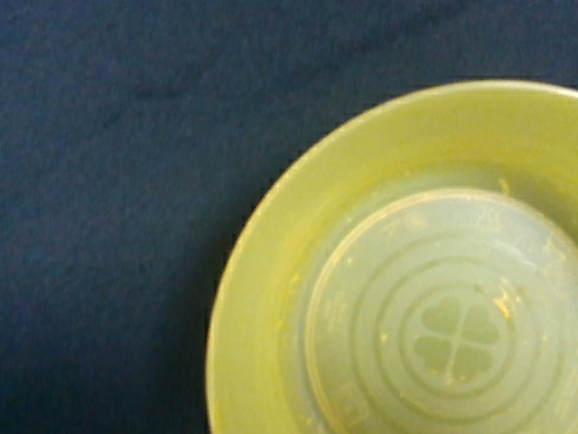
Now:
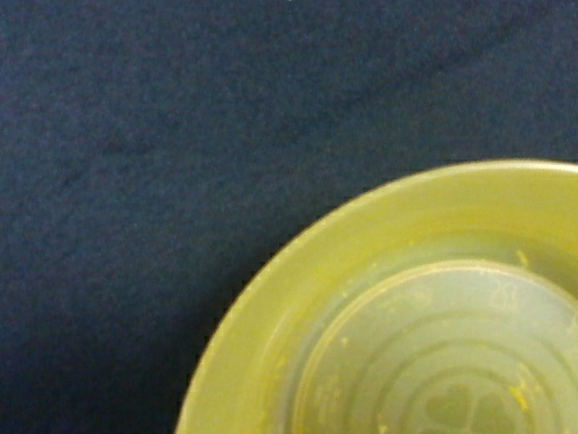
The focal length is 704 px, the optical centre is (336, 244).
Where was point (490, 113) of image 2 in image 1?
[475, 59]
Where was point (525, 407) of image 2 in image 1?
[507, 316]
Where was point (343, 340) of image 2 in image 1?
[349, 260]
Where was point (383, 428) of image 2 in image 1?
[384, 336]
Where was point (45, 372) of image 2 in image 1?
[90, 290]
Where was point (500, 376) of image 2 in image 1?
[486, 289]
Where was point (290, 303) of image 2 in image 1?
[303, 218]
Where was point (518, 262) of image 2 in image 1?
[500, 189]
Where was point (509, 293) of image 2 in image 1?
[493, 217]
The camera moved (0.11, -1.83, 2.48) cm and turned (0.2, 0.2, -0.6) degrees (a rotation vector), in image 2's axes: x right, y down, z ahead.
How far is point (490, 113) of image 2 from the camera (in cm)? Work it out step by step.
In image 1: (475, 59)
Lens distortion: small
With the camera's turn undone = (475, 59) rotated by (-0.2, -0.2, 0.6) degrees = (474, 63)
Parallax in y = 63 − 113 = -50 px
Pixels from centre = 63 − 244 = -181 px
Depth = (focal length × move down − pixels from centre × move ahead) / parallax = (704 × (-1.83) − (-181) × 2.48) / (-50) = (-1288.32 − (-448.88)) / (-50) = -839.44 / (-50) = 16.8 cm
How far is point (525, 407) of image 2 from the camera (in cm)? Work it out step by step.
In image 1: (507, 316)
Lens distortion: small
With the camera's turn undone = (507, 316) rotated by (-0.2, -0.2, 0.6) degrees = (504, 320)
Parallax in y = 320 − 407 = -87 px
Pixels from centre = 320 − 244 = 76 px
Depth = (focal length × move down − pixels from centre × move ahead) / parallax = (704 × (-1.83) − 76 × 2.48) / (-87) = (-1288.32 − 188.48) / (-87) = -1476.8 / (-87) = 17.0 cm
